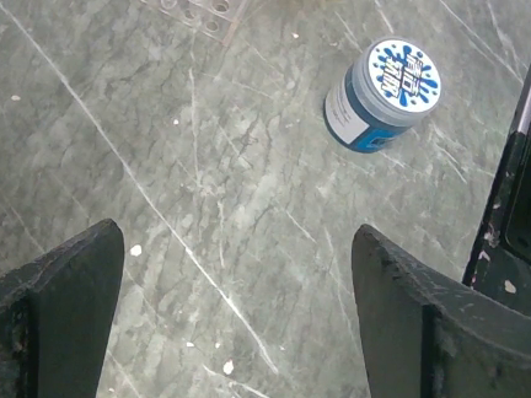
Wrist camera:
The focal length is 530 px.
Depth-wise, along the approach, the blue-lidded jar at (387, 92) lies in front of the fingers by 7.5 inches.
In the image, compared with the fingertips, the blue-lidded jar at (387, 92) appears higher.
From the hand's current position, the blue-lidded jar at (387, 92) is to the right.
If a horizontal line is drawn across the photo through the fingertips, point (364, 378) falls below it.
